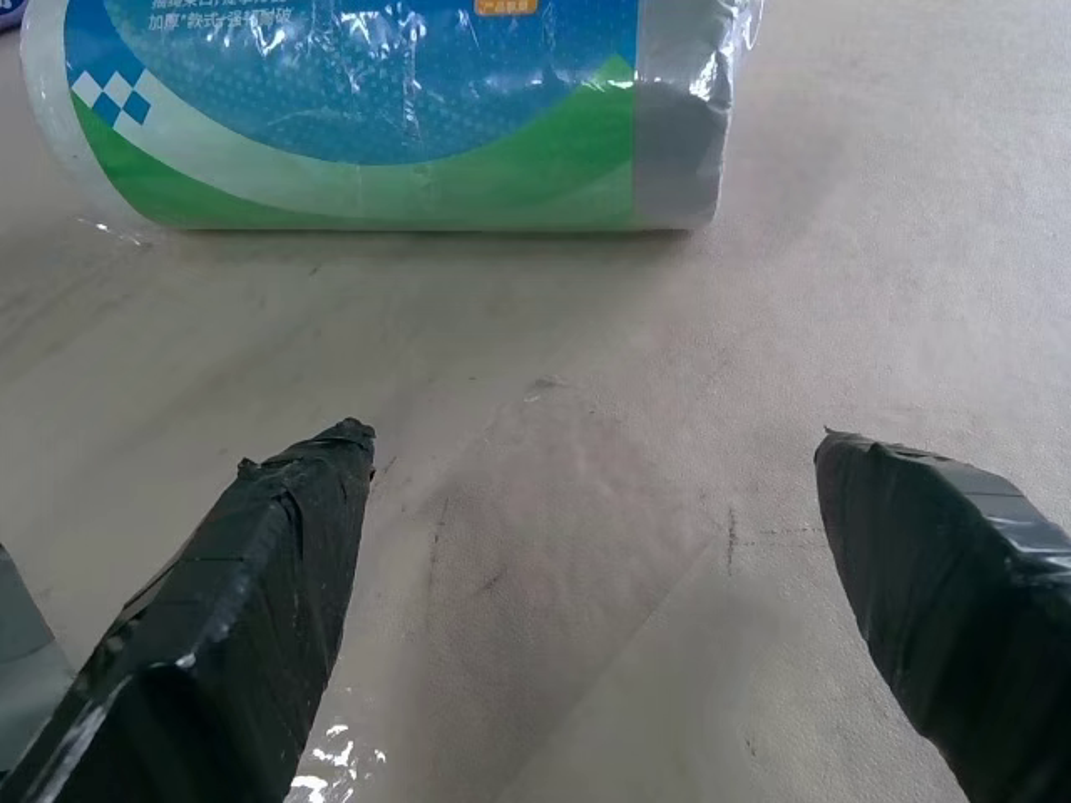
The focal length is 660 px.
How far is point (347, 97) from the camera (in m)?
0.142
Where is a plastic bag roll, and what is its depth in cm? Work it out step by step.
Position in the image: (387, 107)
Edge pixels: (37, 116), (730, 116)
Apparent span = 730 - 37 = 693 px
Actual span ≈ 16.3 cm
Depth = focal length × actual span / apparent span = 660 × 16.3 / 693 = 15.5 cm
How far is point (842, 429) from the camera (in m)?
0.127
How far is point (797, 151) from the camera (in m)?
0.178
